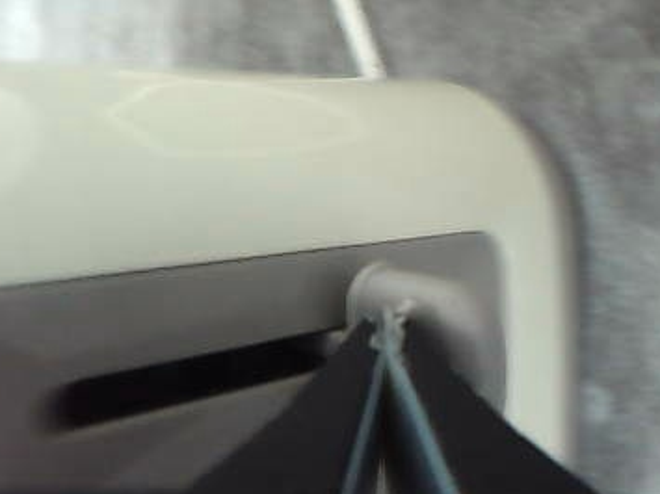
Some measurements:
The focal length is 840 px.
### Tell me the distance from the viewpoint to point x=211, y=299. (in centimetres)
13.7 centimetres, roughly.

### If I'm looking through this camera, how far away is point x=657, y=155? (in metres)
Its depth is about 0.195 metres.

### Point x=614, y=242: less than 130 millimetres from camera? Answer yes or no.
No.

